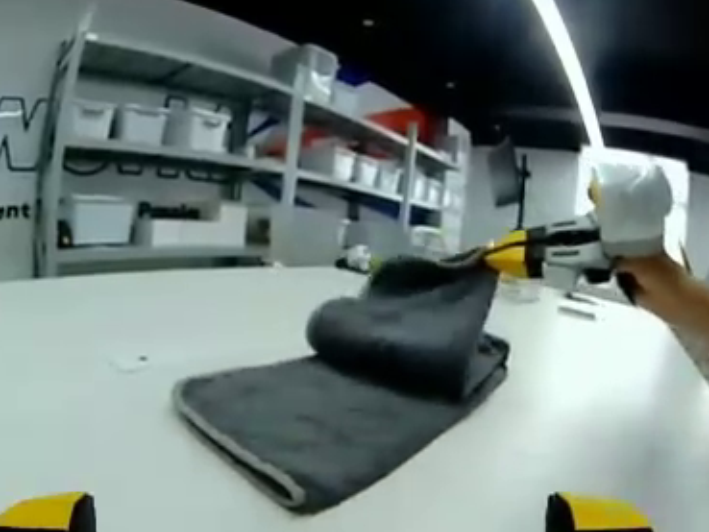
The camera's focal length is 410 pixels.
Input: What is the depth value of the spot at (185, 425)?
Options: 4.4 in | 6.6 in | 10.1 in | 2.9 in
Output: 10.1 in
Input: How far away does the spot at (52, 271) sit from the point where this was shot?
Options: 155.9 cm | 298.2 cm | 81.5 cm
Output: 155.9 cm
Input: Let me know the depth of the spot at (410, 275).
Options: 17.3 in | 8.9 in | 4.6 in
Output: 17.3 in
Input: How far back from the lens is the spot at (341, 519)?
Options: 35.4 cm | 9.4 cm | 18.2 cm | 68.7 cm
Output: 18.2 cm
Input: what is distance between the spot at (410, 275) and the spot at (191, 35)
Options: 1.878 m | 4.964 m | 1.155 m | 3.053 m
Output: 3.053 m
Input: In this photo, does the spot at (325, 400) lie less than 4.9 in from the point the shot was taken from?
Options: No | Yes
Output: No
